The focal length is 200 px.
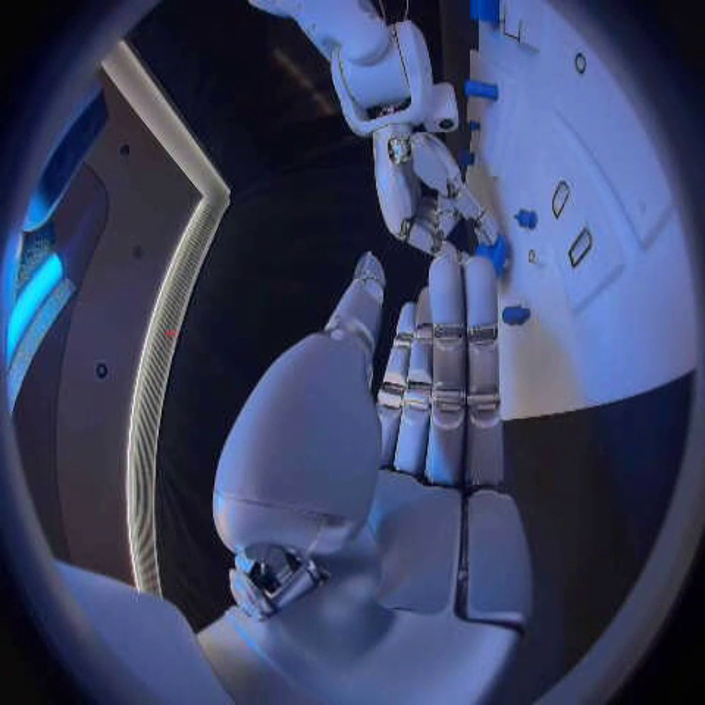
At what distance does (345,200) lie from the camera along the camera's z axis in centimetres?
78.6

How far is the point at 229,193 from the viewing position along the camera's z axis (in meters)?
1.144

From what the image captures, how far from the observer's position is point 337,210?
783 millimetres

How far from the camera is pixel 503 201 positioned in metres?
0.173

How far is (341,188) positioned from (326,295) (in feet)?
1.565

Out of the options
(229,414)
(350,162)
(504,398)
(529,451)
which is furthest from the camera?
(350,162)

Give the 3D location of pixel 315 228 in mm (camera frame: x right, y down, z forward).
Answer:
(-186, -429, 787)

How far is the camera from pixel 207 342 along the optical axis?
2.626 ft

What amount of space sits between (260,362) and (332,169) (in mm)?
851

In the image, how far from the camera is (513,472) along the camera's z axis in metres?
0.160

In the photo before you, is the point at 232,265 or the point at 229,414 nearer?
the point at 229,414

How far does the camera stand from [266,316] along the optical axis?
73.6 centimetres

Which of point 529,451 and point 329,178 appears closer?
point 529,451

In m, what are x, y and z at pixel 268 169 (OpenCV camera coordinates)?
(-0.592, -0.960, 1.017)

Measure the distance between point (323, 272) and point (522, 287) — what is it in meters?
0.657

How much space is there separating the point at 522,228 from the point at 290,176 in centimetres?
123.8

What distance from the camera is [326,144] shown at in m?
0.890

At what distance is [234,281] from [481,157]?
1.028m

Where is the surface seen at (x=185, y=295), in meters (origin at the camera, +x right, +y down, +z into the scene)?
(-1.006, -0.261, 0.880)

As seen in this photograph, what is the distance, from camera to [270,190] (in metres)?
0.982

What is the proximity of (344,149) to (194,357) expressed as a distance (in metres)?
1.204

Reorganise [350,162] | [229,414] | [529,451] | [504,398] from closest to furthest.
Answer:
[529,451] < [504,398] < [229,414] < [350,162]

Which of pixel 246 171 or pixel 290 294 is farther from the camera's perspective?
pixel 246 171
